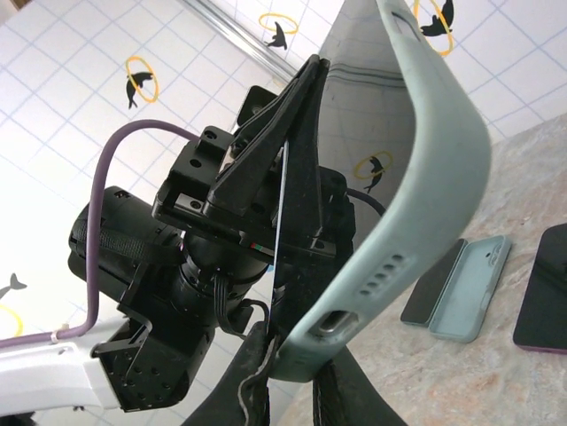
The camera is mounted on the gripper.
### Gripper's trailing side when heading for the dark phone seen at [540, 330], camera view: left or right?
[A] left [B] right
A

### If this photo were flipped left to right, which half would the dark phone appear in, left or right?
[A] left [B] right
A

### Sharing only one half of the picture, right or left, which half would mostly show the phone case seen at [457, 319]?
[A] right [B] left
A

